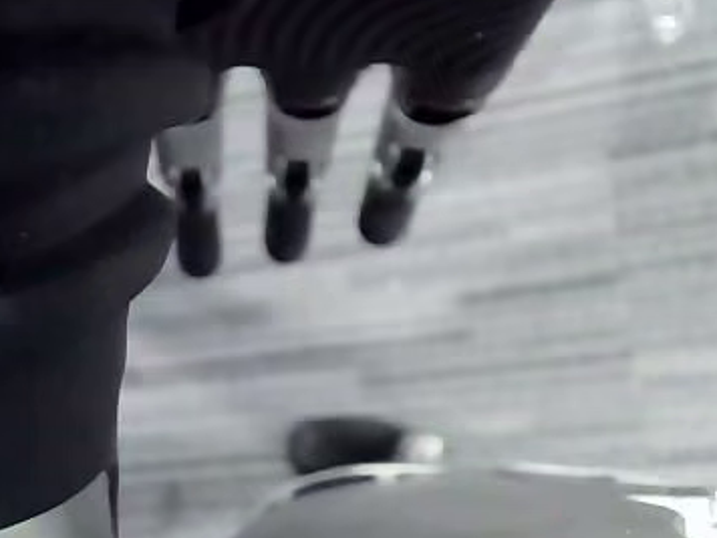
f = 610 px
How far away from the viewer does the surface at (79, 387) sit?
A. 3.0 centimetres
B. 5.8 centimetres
B. 5.8 centimetres
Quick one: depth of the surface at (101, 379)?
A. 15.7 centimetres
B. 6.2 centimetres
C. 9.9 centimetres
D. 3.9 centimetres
B. 6.2 centimetres
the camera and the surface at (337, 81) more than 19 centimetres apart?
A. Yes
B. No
B. No
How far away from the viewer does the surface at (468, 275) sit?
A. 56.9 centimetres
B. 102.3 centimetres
A. 56.9 centimetres
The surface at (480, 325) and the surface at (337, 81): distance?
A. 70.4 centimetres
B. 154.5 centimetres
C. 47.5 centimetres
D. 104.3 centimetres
C. 47.5 centimetres
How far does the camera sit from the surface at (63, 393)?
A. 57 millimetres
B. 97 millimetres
A. 57 millimetres
